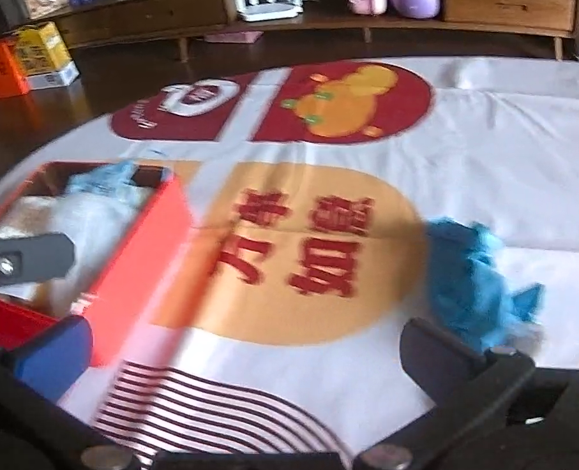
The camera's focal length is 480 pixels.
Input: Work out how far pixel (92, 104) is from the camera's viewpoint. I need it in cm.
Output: 181.2 cm
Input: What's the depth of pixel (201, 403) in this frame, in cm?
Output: 31.6 cm
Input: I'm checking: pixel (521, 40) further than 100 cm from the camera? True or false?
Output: true
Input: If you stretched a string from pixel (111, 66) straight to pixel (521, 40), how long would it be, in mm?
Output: 1820 mm
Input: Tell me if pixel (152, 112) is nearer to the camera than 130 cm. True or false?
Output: true
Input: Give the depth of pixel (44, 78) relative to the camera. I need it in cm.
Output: 198.8 cm
